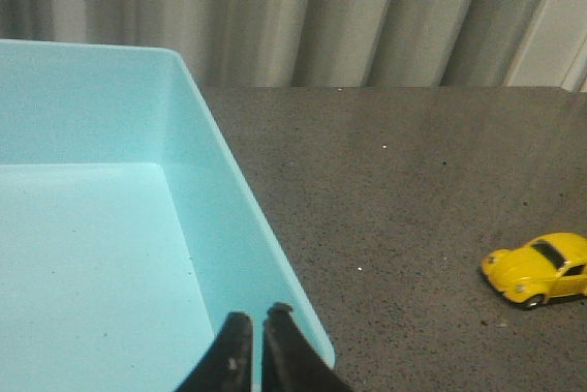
Where does the yellow beetle at 535,273 sit laterally compared with the fingertips?
Options: 20 cm right | 20 cm left
20 cm right
Is the yellow beetle at 535,273 beyond where the jaws end up after a 14 cm advance along their pointing direction?
Options: Yes | No
Yes
